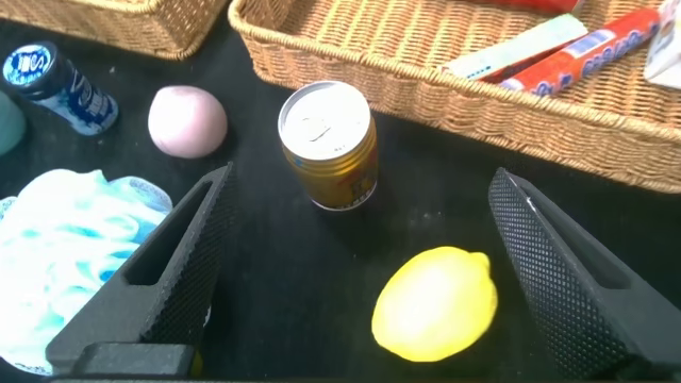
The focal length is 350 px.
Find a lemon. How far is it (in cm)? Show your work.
Pixel: (436, 304)
Edge pixels: (376, 304), (496, 304)
Span in the image = 496 - 376 = 120 px
Physical span ≈ 7.3 cm
Distance = focal length · physical span / span in the image = 350 · 7.3 / 120 = 21.3 cm
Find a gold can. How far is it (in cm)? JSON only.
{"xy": [327, 126], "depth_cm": 22.1}
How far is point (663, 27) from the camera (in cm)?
28.3
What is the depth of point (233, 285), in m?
0.281
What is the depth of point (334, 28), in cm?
35.8
